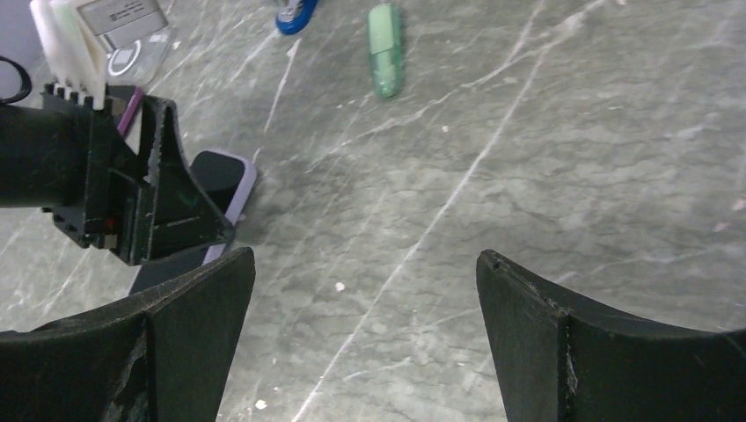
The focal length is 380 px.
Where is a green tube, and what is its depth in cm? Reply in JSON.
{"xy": [384, 25], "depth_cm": 30.3}
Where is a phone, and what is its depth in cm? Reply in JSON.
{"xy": [223, 171], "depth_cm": 32.1}
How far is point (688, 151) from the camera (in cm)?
20.6
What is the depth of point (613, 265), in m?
0.20
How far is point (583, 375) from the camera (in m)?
0.07
